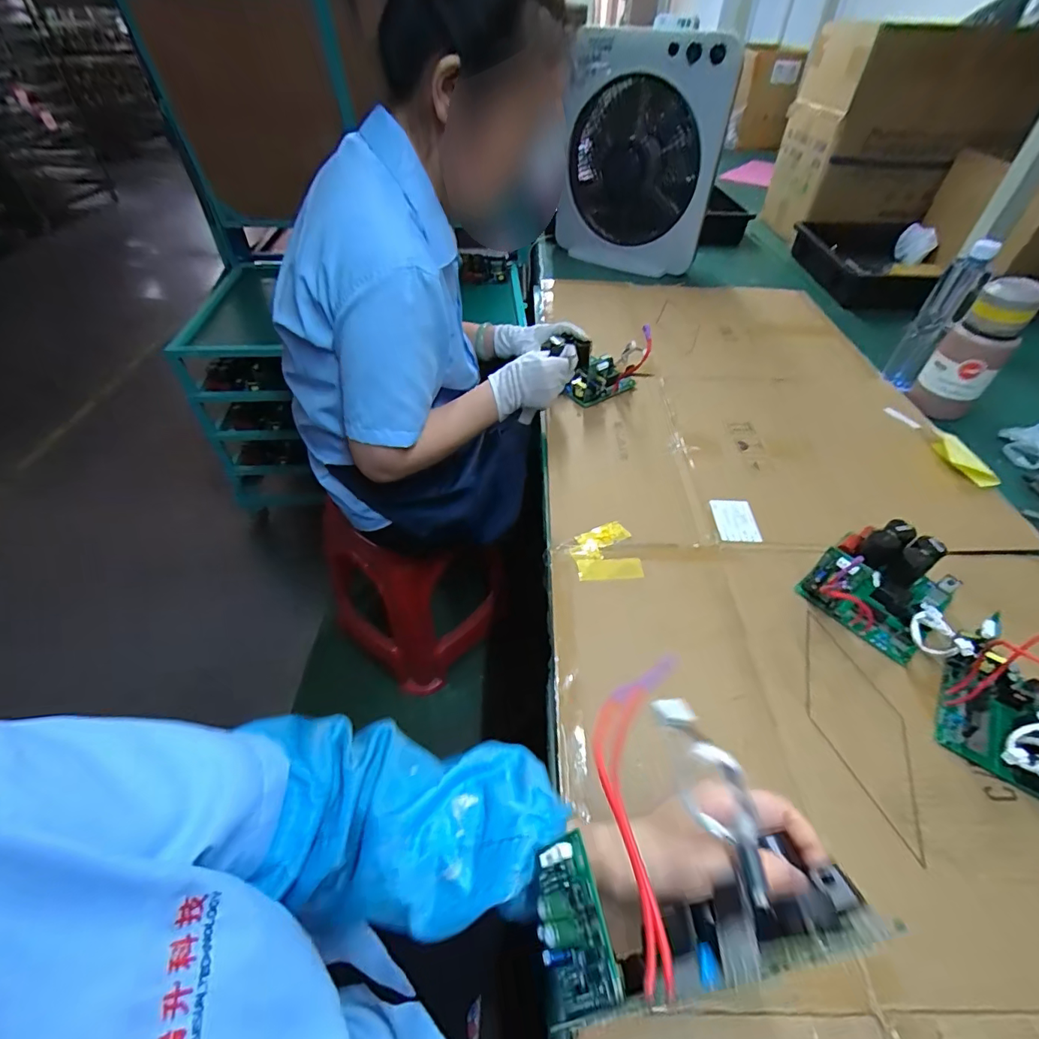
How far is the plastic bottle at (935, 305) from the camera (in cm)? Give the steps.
Edges: (988, 238), (890, 383)
Physical span ≈ 28.3 cm
Span in pixels = √((988 - 890)² + (383 - 238)²) = 175 px
Focal length ≈ 490 px
Distance from the camera = focal length × physical span / span in pixels = 490 × 28.3 / 175 = 79.2 cm
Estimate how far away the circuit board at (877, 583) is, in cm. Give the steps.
Edges: (840, 541), (943, 613)
Physical span ≈ 13.5 cm
Span in pixels = √((943 - 840)² + (613 - 541)²) = 126 px
Distance from the camera = focal length × physical span / span in pixels = 490 × 13.5 / 126 = 52.5 cm
